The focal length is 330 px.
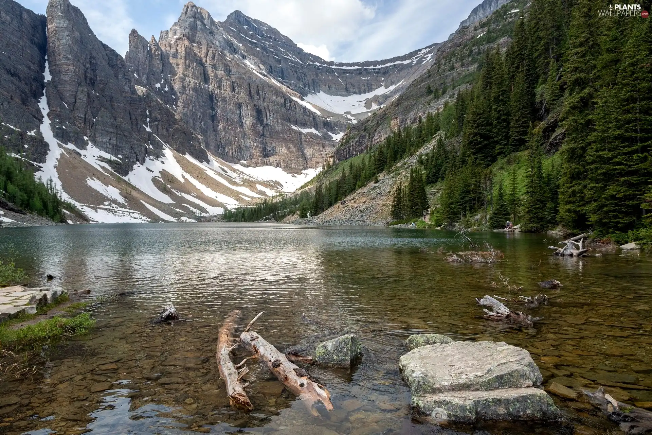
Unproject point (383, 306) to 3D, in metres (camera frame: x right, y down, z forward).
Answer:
(2.93, 4.52, 16.47)

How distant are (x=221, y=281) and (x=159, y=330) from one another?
1093 centimetres

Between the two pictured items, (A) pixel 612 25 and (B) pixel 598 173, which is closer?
(B) pixel 598 173

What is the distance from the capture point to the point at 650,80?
33.2 m

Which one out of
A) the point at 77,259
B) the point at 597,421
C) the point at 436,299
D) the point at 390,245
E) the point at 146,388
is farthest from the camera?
the point at 390,245

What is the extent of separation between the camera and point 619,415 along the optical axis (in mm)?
6539

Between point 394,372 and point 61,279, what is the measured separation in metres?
26.4

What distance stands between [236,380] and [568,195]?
159ft

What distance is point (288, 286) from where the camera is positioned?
72.4 ft

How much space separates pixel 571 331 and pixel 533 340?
6.44ft

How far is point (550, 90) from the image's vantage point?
237 feet

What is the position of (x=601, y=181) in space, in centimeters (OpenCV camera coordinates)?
(3051, -393, 3603)

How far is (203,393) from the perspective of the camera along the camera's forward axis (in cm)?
824

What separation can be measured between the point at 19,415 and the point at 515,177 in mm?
78541

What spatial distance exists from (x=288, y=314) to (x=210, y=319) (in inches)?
138

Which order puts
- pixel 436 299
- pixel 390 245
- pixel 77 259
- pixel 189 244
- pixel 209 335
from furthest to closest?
pixel 189 244
pixel 390 245
pixel 77 259
pixel 436 299
pixel 209 335

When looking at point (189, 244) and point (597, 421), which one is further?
point (189, 244)

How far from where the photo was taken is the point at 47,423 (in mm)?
6934

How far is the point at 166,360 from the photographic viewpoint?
10289 millimetres

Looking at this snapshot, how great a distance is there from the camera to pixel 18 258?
33781 mm

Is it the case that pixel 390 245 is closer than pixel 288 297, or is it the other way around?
pixel 288 297

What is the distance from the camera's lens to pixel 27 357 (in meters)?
10.3

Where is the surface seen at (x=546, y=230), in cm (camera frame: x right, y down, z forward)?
(4108, 238, 6062)
